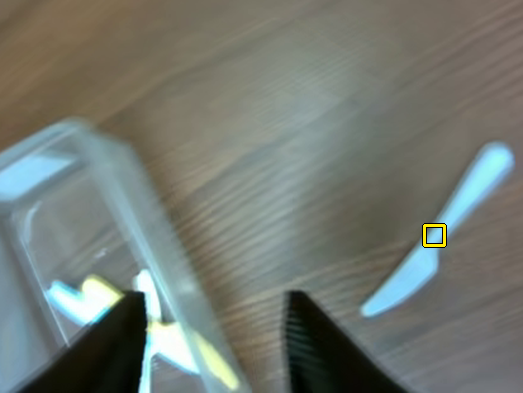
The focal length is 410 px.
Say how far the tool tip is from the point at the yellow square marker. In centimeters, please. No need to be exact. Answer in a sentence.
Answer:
The point at the yellow square marker lies roughly 31 centimetres from the fingertips.
